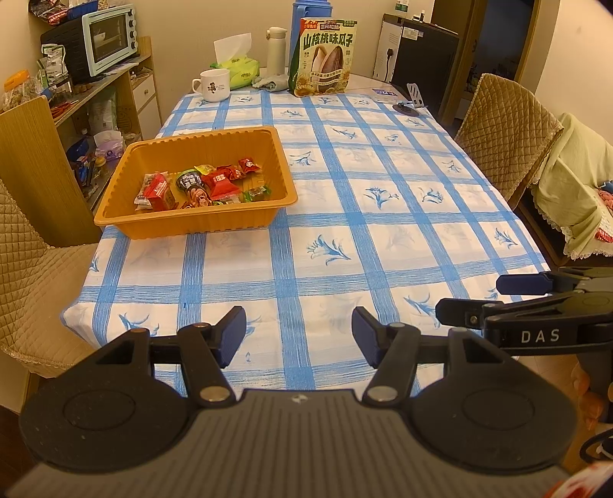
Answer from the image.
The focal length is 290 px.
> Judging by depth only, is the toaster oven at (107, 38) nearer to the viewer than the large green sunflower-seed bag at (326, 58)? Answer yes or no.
No.
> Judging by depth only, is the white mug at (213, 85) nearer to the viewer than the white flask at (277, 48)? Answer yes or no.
Yes.
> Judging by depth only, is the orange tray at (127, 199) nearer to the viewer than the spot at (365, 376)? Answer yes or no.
No.
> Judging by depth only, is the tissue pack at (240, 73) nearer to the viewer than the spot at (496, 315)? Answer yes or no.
No.
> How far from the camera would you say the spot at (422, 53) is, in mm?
About 982 mm.
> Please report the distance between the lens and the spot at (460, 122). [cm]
About 280.1 cm.
